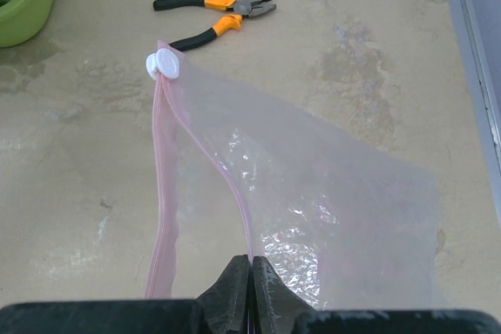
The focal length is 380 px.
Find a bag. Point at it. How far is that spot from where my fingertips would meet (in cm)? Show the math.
Where the fingertips would meet: at (250, 263), depth ≈ 14.6 cm
Bag: at (269, 178), depth ≈ 41.3 cm
Forward = object depth − fingertip depth = 41.3 − 14.6 = 26.7 cm
Right of the fingertips ≈ 1.6 cm
Down from the fingertips ≈ -2.7 cm
Straight-line distance = √(forward² + right² + down²) = √(26.7² + 1.6² + (-2.7)²) = 26.9 cm
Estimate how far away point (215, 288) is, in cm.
10.2
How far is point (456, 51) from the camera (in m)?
0.47
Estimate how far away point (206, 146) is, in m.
0.42
